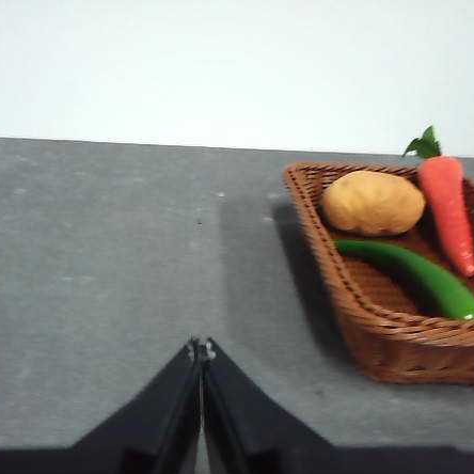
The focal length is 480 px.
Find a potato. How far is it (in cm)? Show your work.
Position in the image: (372, 202)
Endpoints: (323, 193), (423, 214)
Apparent span = √((423 − 323)² + (214 − 193)²) = 102 px
Physical span ≈ 9.5 cm
Distance from the camera = focal length × physical span / apparent span = 480 × 9.5 / 102 = 44.7 cm
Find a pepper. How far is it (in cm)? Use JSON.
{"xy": [414, 278], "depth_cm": 37.0}
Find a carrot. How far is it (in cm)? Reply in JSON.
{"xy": [448, 211], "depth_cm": 44.8}
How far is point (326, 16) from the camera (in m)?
0.665
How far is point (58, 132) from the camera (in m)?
0.732
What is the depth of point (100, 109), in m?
0.717
